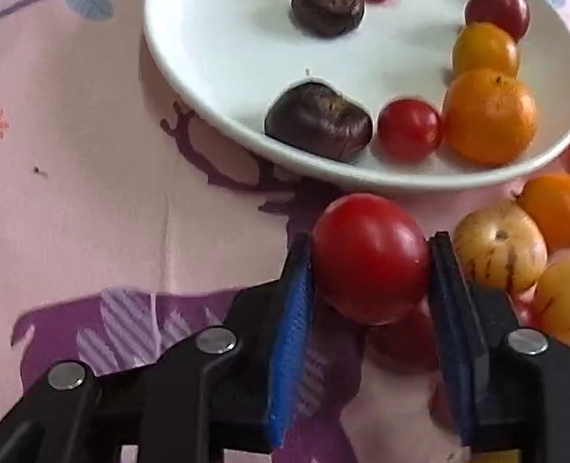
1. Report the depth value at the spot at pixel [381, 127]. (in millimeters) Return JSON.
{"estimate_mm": 212}
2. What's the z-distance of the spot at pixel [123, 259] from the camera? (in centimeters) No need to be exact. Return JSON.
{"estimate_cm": 20}
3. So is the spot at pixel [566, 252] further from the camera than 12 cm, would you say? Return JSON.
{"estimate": true}
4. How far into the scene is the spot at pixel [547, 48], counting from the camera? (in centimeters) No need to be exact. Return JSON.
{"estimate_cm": 26}
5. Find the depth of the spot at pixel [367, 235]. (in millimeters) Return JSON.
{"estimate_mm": 109}
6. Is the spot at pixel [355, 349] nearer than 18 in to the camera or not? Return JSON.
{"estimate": true}
